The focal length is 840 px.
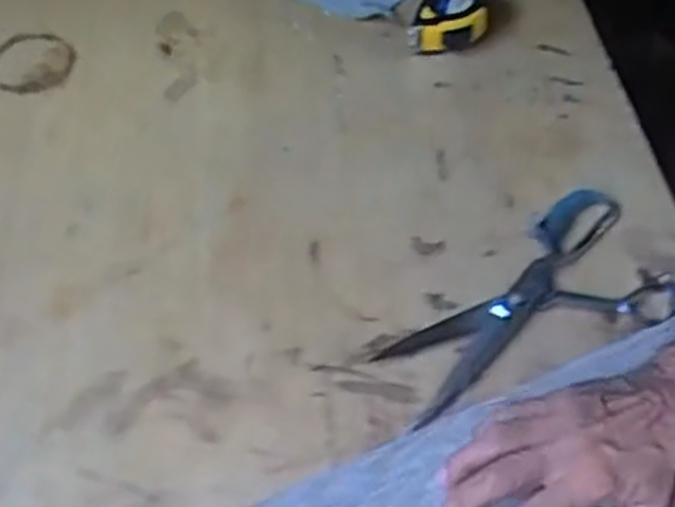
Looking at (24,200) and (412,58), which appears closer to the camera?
(24,200)

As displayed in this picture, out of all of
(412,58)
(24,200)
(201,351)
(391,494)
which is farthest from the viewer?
(412,58)

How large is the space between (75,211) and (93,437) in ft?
0.646

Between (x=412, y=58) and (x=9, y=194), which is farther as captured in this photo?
(x=412, y=58)

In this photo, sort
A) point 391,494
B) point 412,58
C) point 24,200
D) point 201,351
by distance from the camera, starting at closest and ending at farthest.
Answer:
point 391,494 → point 201,351 → point 24,200 → point 412,58

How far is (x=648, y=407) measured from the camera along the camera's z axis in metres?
0.502

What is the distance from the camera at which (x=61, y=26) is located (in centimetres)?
81.2

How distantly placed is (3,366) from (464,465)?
1.063 feet

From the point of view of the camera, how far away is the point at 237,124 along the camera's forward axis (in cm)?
74.7

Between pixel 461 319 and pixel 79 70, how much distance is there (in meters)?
0.424

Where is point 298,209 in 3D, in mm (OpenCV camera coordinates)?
(-31, -37, 697)

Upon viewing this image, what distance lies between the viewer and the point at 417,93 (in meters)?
0.763

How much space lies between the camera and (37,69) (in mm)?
780

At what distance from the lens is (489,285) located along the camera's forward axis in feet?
2.106

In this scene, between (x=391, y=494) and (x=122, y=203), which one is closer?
(x=391, y=494)

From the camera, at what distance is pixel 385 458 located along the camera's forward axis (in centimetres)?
57.2

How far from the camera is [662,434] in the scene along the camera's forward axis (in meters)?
0.491

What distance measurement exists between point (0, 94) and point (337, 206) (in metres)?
0.318

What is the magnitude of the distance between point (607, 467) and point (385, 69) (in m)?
0.434

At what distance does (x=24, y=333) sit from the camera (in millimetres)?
633

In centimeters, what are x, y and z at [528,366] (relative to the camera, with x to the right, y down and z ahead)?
(13.7, 8.0, 60.2)

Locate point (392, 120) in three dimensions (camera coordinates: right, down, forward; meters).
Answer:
(0.050, -0.120, 0.747)

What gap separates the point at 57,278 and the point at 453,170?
12.69 inches
